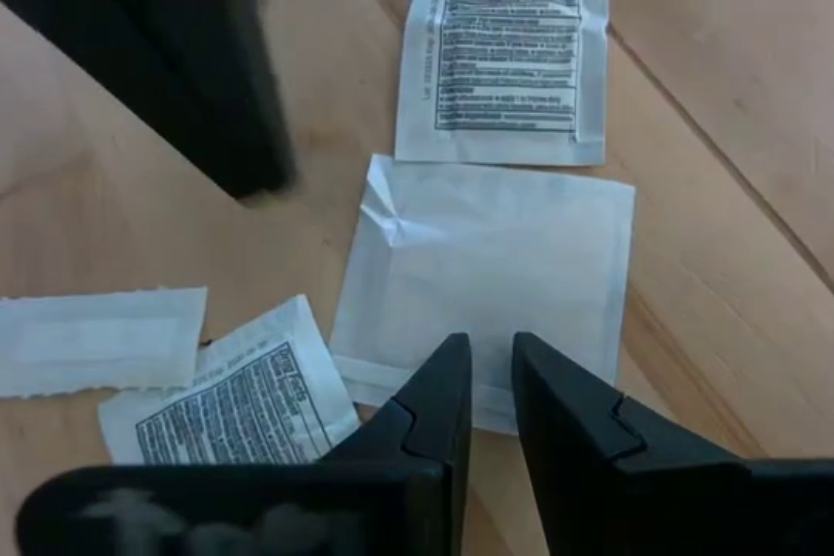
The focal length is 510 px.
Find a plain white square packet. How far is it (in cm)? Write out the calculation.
Pixel: (488, 278)
Edge pixels: (343, 283), (623, 314)
Size in the image = √((623 - 343)² + (314 - 283)²) = 282 px
Actual size ≈ 6.4 cm
Depth = focal length · actual size / size in the image = 510 · 6.4 / 282 = 11.6 cm
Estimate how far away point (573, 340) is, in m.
0.11
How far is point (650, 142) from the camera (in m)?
0.12
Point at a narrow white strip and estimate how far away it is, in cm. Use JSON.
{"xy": [88, 340], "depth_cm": 12.2}
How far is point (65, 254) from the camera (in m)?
0.13
